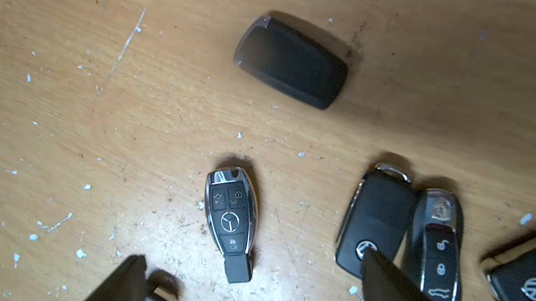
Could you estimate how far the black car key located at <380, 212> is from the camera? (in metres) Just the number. 0.164
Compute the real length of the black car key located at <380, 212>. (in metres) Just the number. 0.067
